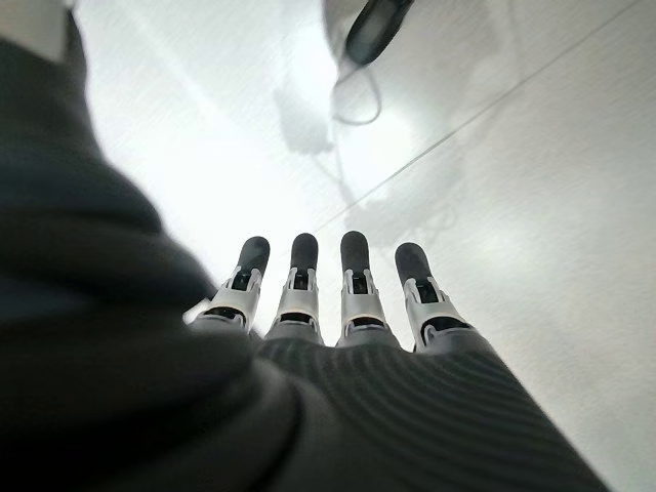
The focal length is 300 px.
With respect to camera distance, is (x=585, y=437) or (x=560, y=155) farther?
(x=585, y=437)

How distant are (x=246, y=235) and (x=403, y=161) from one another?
348mm

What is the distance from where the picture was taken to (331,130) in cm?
56.1

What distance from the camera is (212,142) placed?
0.604 m

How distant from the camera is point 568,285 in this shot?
58.5 cm

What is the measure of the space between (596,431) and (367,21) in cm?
98.2

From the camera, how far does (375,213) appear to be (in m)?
0.605

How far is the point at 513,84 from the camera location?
1.589 feet

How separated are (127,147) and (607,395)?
1.147 meters

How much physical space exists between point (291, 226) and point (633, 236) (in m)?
0.614

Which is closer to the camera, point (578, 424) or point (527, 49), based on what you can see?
point (527, 49)

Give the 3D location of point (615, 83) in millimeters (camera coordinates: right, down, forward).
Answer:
(480, -259, 455)

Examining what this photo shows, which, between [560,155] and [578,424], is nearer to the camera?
[560,155]

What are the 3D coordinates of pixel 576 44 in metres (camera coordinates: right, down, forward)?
(0.411, -0.312, 0.448)

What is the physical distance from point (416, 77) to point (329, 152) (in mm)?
184

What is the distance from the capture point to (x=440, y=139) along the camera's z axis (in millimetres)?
535

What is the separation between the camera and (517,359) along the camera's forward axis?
668 millimetres

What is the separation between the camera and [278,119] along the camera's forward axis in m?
0.569

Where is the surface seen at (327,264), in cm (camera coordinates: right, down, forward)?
(5.5, 2.9, 66.6)

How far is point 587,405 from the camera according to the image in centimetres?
67.3

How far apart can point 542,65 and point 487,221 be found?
25.6 cm
